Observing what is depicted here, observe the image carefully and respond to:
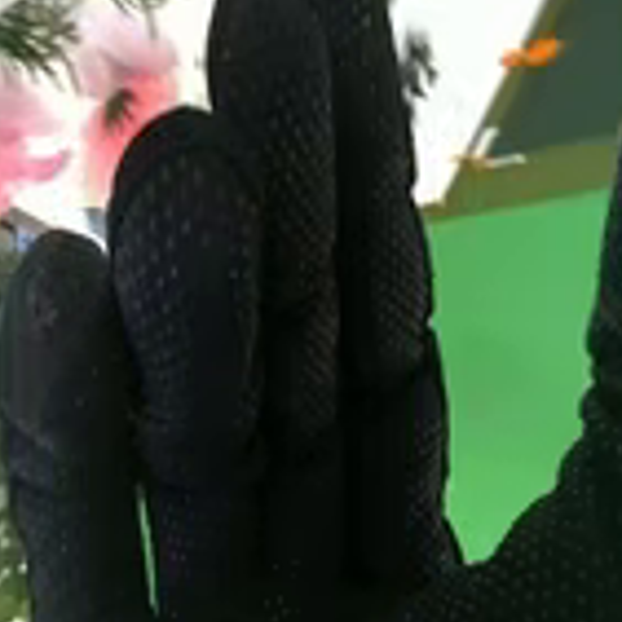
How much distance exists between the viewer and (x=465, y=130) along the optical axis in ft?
0.987

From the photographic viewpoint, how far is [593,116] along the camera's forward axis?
0.312 meters

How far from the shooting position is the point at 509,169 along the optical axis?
369 millimetres

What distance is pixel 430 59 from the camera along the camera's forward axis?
0.235 meters

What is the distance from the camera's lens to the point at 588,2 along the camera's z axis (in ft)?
0.705

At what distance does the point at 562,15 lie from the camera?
0.725ft

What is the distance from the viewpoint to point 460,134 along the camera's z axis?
0.308 m

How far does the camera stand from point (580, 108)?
0.980 ft
